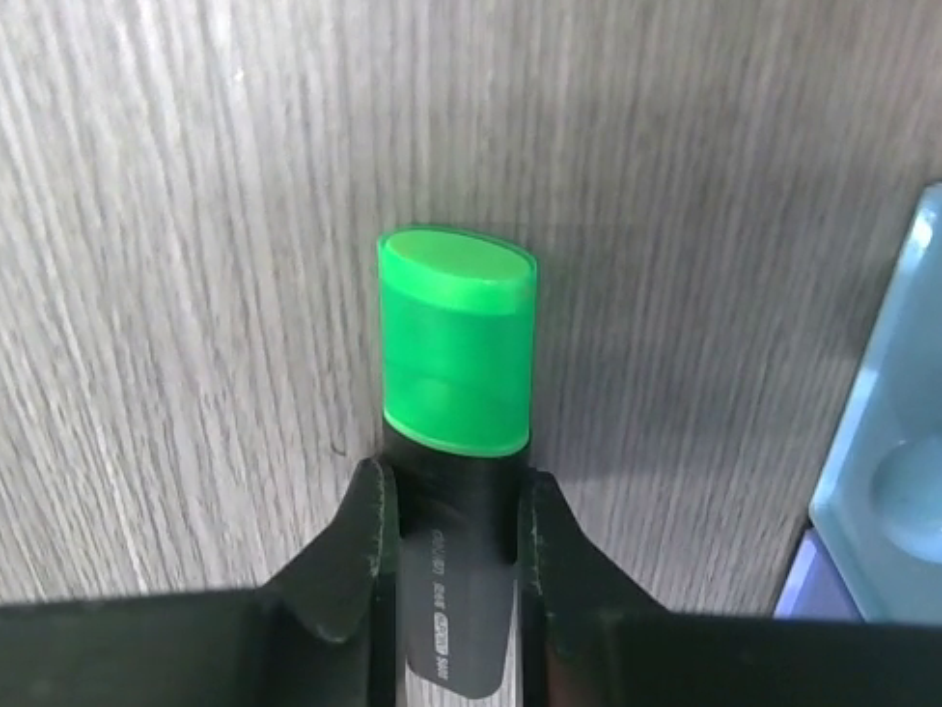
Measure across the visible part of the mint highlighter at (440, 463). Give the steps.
True size ≈ 2.4 cm
Edges: (390, 463), (526, 463)
Apparent size = 526 - 390 = 136 px
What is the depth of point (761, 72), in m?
0.11
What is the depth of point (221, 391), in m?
0.14
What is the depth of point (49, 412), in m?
0.14
